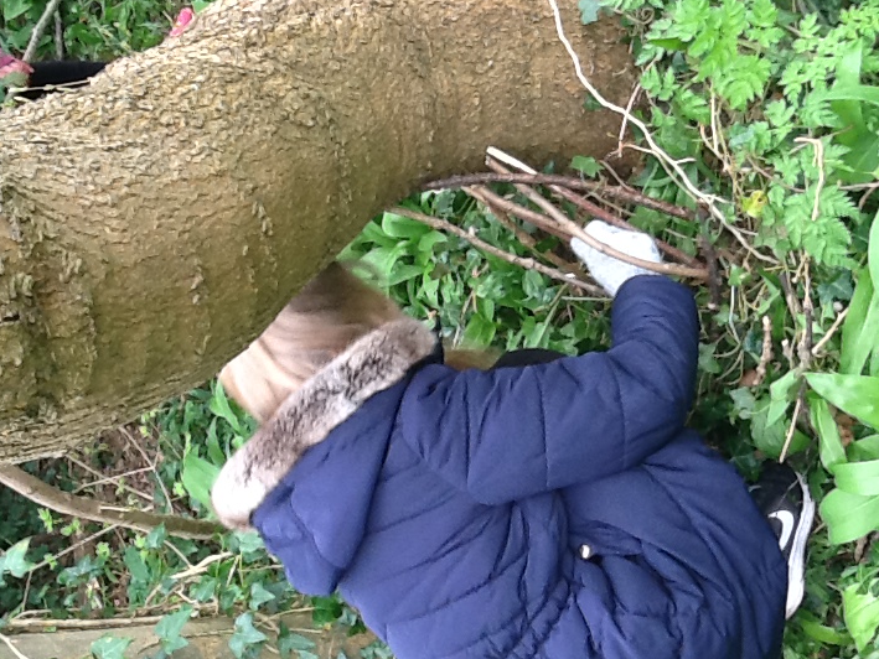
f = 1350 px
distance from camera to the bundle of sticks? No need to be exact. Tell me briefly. About 1.7 m from the camera.
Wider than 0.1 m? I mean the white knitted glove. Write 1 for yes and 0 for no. 0
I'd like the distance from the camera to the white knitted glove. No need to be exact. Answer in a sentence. It's 1.7 m away.
